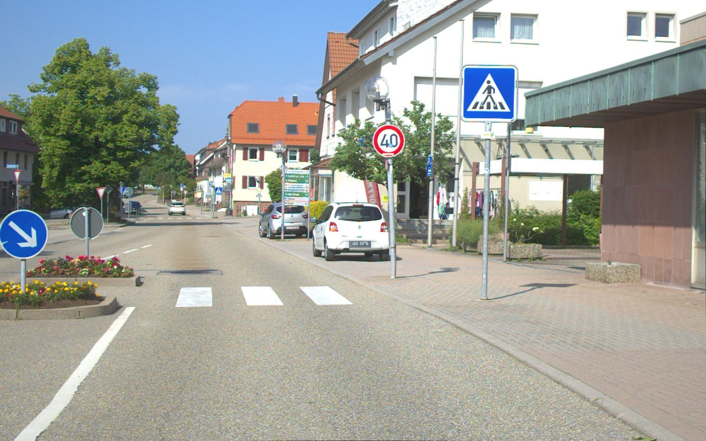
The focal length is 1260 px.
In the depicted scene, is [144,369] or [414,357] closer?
[144,369]

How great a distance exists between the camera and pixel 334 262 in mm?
30315

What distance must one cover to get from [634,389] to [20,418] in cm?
466

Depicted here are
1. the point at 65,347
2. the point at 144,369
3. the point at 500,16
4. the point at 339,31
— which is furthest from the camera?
the point at 339,31

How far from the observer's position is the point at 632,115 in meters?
21.6

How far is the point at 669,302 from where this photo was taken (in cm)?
1809

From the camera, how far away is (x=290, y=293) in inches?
798

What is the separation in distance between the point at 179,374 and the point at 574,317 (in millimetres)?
6554

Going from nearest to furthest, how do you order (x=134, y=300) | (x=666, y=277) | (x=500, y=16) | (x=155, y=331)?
(x=155, y=331) → (x=134, y=300) → (x=666, y=277) → (x=500, y=16)

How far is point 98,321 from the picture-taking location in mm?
15472

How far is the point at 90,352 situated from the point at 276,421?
13.9ft

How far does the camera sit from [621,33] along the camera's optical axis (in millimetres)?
47913

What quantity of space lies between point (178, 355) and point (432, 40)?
36.0 meters

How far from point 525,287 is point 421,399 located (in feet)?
38.7

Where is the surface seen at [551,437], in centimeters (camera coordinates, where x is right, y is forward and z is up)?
(129, 806, -140)

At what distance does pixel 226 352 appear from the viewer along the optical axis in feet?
41.1

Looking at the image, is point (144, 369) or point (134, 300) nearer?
point (144, 369)

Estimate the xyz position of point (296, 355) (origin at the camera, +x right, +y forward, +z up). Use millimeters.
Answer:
(-523, 12271, -1354)

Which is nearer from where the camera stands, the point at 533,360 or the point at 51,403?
the point at 51,403

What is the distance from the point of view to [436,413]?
9068 millimetres

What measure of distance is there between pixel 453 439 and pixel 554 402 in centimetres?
166

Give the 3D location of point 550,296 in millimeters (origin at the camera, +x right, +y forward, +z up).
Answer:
(3059, 19300, -1220)

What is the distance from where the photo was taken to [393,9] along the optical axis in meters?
49.5
